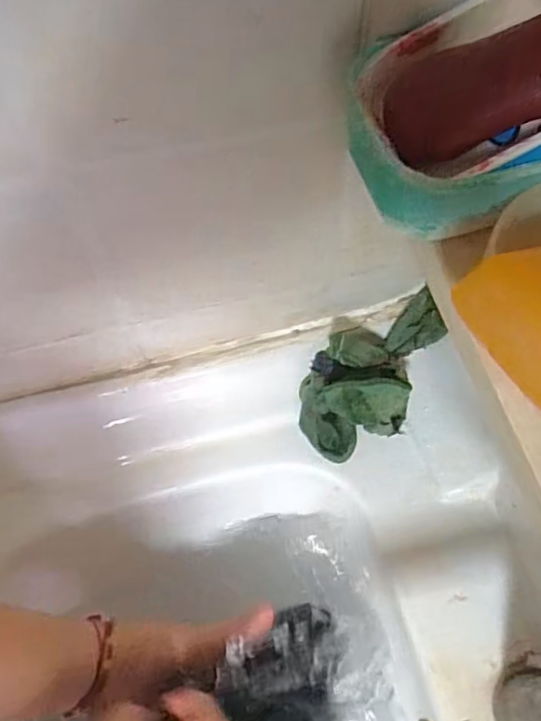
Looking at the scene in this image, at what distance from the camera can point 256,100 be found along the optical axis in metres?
0.283

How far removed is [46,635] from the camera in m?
0.386

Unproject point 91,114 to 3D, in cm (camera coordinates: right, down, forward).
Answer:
(-7.9, -10.9, 26.5)

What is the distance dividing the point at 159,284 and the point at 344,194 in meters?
0.134

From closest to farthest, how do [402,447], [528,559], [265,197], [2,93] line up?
1. [2,93]
2. [265,197]
3. [528,559]
4. [402,447]

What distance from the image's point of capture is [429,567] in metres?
0.435

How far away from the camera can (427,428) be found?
1.547 feet

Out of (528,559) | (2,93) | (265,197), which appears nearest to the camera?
(2,93)

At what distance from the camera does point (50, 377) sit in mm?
455

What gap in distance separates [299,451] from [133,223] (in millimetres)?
228

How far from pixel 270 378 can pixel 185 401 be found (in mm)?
69

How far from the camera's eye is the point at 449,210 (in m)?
0.219

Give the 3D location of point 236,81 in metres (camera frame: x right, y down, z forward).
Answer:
(-0.016, -0.129, 0.271)

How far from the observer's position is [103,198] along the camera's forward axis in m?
0.314

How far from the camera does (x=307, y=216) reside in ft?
1.215

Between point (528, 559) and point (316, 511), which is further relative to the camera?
point (316, 511)

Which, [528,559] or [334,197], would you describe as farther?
[528,559]

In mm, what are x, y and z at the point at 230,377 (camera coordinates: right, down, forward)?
(-31, 13, 478)

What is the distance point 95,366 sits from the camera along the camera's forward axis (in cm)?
46.1

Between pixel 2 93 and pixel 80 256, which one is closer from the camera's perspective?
pixel 2 93

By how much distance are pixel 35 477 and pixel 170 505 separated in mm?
104

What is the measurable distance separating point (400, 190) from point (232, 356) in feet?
0.914

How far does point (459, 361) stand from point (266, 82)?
10.97 inches
